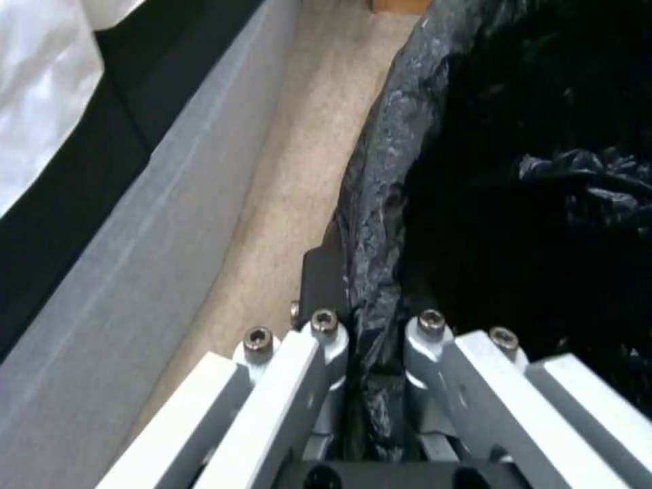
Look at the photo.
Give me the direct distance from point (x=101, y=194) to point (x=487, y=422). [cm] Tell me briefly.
The distance of point (x=101, y=194) from point (x=487, y=422) is about 41cm.
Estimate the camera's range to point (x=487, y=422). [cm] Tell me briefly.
Point (x=487, y=422) sits 7cm from the camera.
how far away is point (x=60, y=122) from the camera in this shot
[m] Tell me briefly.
Point (x=60, y=122) has a depth from the camera of 0.26m.
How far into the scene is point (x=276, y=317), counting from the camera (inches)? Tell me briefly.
Point (x=276, y=317) sits 19in from the camera.
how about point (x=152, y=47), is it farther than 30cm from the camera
yes
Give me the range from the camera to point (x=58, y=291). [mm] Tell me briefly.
The z-distance from the camera to point (x=58, y=291) is 331mm.
